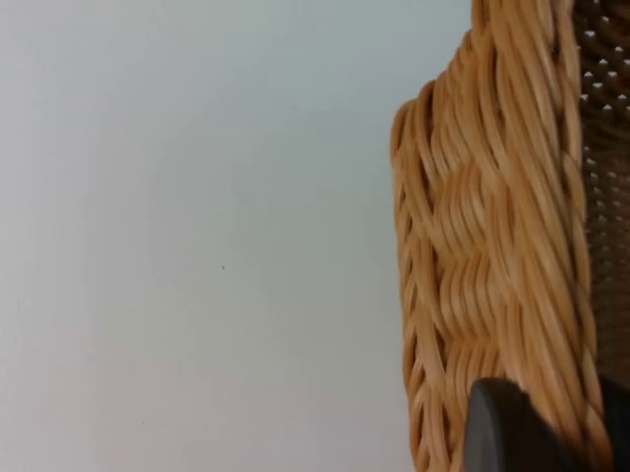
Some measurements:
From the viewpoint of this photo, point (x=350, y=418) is 11 inches away.
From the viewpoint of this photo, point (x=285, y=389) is 10 inches away.
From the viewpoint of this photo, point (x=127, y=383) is 10 inches away.
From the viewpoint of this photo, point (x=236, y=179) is 11 inches away.
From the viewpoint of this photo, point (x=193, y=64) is 11 inches away.
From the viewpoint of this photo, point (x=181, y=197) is 11 inches away.
